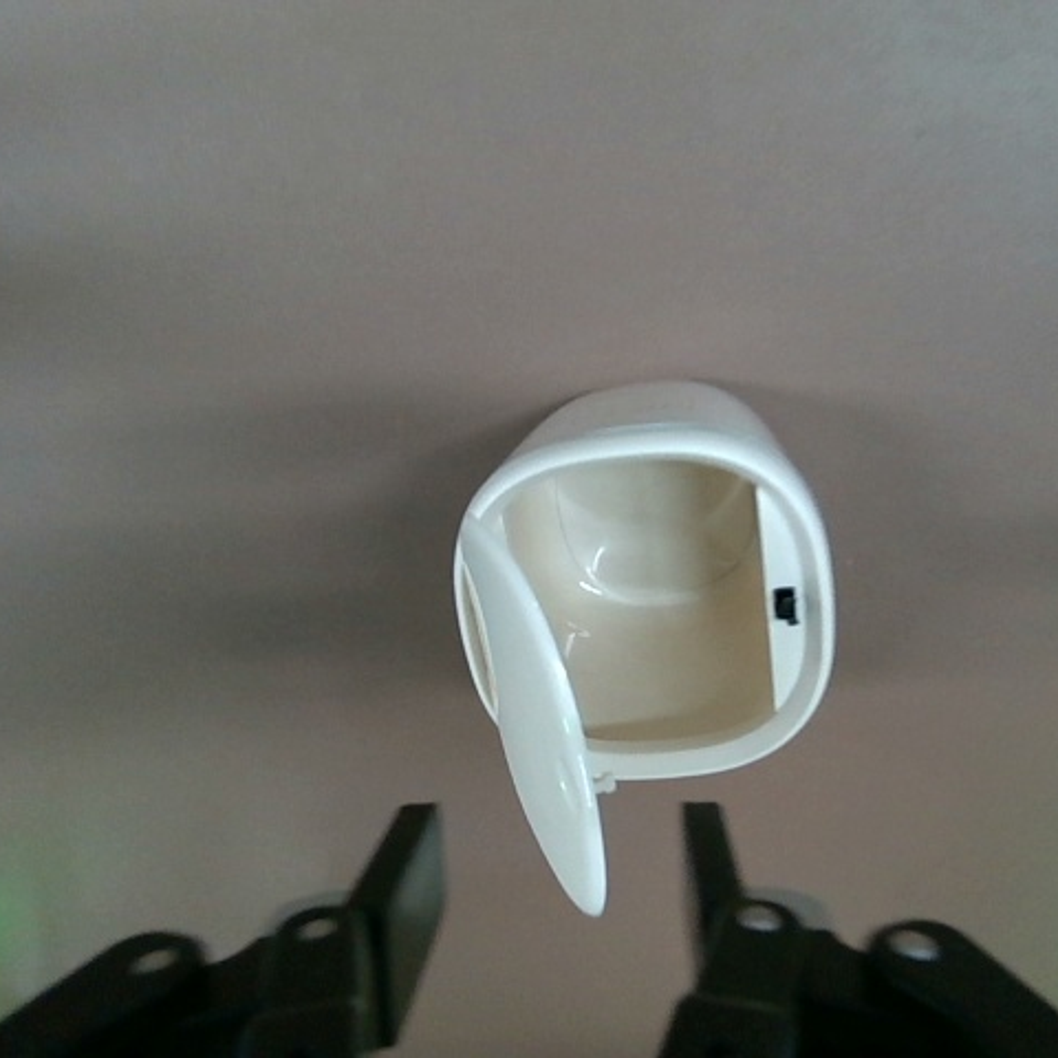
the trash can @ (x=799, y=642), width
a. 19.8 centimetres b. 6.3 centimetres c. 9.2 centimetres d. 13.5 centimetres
d. 13.5 centimetres
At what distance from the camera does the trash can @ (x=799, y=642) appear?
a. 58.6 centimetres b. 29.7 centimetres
b. 29.7 centimetres
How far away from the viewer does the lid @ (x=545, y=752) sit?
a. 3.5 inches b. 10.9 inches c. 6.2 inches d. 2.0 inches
b. 10.9 inches
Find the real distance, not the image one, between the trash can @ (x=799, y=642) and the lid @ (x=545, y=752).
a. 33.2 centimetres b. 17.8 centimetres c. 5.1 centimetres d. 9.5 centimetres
d. 9.5 centimetres
